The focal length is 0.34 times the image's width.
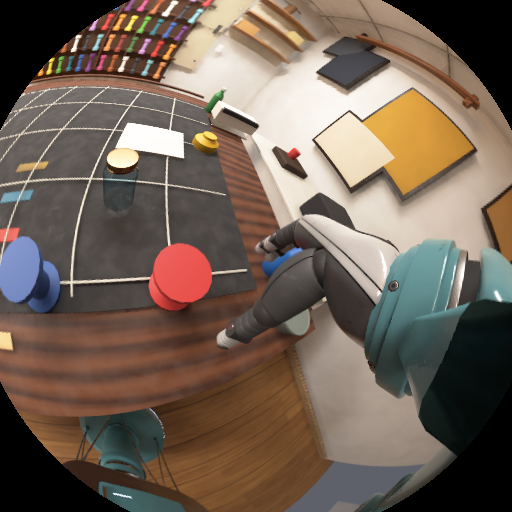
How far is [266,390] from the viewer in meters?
1.148

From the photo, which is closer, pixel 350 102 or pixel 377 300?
pixel 377 300

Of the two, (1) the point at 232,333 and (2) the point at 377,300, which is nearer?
(2) the point at 377,300

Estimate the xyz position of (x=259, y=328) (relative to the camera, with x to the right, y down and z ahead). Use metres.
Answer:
(0.002, 0.048, 0.107)

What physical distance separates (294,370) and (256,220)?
1522mm

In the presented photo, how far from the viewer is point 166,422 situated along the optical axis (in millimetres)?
610

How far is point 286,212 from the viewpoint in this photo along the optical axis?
807 mm

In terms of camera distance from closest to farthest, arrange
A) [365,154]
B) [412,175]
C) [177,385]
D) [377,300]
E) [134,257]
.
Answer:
[377,300] → [177,385] → [134,257] → [412,175] → [365,154]

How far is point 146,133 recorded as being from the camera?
1.223 feet

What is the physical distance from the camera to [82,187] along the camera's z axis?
0.218 meters

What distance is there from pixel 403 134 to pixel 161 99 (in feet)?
4.769

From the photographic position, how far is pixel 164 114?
0.480 m

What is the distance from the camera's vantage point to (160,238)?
12.49 inches

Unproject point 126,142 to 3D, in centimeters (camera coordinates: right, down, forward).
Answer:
(-37.1, -32.5, 31.5)

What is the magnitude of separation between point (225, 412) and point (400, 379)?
1.415 m

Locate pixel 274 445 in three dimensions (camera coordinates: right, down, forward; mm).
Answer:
(169, 1736, 869)

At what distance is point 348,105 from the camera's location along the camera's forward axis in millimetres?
911

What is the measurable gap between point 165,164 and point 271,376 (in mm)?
1614

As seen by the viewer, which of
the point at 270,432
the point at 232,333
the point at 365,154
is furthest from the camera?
the point at 270,432

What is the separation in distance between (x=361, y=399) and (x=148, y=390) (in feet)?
5.310

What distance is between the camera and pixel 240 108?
1.892 meters

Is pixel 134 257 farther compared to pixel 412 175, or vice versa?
pixel 412 175

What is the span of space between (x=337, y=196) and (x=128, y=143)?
1280 mm
